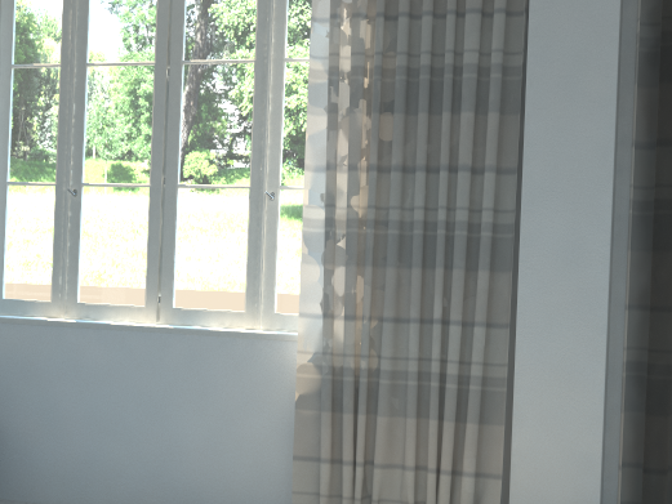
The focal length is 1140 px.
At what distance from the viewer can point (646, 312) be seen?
188 inches

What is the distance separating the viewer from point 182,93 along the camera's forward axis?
560 cm

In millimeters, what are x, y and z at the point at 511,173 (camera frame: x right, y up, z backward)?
(754, 338, -4935)

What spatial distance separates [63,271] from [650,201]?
2.88m

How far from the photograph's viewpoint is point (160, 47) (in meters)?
5.64

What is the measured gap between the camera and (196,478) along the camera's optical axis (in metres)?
5.40

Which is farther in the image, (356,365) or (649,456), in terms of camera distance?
(356,365)

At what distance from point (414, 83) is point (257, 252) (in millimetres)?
1101

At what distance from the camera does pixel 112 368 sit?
5.56 metres

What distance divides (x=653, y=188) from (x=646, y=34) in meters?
0.65

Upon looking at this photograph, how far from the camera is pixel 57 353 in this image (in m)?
5.66

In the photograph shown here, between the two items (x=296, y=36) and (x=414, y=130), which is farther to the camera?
(x=296, y=36)

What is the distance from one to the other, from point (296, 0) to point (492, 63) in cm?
107

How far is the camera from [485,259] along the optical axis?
192 inches

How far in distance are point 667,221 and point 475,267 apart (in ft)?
2.71

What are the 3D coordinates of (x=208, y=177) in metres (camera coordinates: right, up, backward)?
(-0.62, 0.36, -5.54)

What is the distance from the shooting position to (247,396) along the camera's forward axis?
210 inches

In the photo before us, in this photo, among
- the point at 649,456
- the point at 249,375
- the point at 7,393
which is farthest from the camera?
the point at 7,393

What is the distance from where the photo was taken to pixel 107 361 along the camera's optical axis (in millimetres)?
5571

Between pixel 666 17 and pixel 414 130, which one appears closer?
pixel 666 17

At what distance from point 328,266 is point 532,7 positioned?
4.64ft

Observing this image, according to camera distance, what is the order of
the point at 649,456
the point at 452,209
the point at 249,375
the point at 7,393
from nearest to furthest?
the point at 649,456 → the point at 452,209 → the point at 249,375 → the point at 7,393

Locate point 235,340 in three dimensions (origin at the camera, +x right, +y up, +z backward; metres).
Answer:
(-0.47, -0.42, -5.36)
